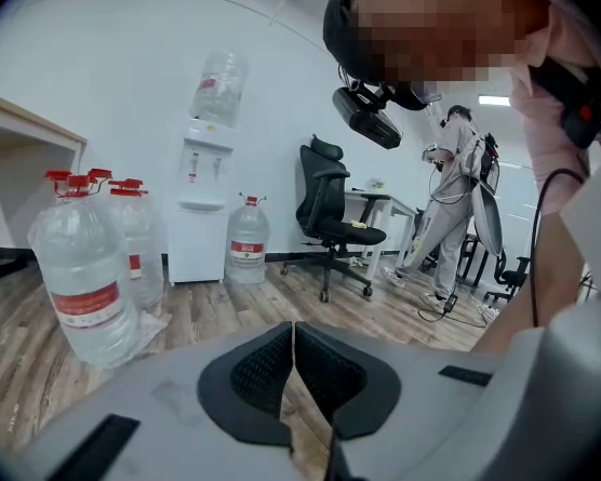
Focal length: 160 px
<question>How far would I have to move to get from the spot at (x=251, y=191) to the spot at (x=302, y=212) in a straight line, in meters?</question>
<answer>0.384 m.</answer>
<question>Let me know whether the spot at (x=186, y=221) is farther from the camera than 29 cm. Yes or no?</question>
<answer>Yes.</answer>
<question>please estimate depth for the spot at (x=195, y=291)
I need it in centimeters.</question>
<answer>70.0 cm.</answer>
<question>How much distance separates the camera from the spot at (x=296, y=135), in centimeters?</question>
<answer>115.3 cm.</answer>
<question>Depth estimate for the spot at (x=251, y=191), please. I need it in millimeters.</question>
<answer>1074 mm.</answer>
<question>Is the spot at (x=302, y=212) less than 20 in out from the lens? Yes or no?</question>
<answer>No.</answer>
